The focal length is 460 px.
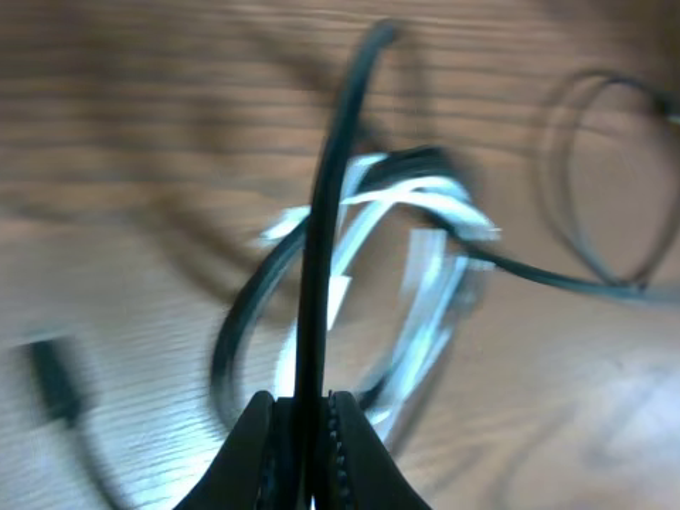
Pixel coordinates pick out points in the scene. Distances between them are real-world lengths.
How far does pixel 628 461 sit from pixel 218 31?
1.375ft

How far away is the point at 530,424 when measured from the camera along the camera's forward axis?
0.326 m

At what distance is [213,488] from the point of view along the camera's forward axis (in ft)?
0.189

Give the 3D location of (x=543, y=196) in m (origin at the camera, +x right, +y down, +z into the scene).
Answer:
(0.138, -0.040, 0.324)

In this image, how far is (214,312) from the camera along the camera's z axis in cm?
22.9

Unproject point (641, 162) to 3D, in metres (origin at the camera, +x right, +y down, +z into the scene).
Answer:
(0.229, -0.071, 0.367)

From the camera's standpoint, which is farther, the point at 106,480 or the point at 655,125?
the point at 655,125

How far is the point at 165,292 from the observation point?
0.218 m

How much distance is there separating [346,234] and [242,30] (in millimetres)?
120

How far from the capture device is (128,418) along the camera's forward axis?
212 millimetres

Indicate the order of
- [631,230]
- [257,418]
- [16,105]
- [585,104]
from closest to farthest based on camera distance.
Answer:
1. [257,418]
2. [16,105]
3. [585,104]
4. [631,230]

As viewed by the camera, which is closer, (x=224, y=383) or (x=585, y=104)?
(x=224, y=383)

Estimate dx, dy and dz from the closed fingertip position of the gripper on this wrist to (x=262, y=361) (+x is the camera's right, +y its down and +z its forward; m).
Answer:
(-0.033, 0.023, 0.146)

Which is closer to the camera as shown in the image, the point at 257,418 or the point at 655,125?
the point at 257,418

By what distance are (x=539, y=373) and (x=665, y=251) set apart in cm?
15.7

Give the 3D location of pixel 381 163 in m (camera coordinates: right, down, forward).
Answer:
(0.023, -0.053, 0.268)

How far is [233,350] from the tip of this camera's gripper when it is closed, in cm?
14.7

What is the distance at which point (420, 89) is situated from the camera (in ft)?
0.915

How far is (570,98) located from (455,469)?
0.866ft

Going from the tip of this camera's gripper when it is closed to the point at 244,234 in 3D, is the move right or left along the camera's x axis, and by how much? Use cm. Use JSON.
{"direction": "left", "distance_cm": 4.1}

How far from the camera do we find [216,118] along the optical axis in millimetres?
227

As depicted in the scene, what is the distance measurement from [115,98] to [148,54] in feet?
0.088

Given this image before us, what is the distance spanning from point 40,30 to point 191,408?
0.189 m

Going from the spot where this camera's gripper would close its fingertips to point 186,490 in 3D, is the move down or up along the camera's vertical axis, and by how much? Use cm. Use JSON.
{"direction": "down", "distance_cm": 8.5}

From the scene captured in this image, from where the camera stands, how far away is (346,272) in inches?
10.27

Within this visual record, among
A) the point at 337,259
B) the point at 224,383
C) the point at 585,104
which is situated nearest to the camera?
the point at 224,383

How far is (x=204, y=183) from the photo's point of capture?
0.225 meters
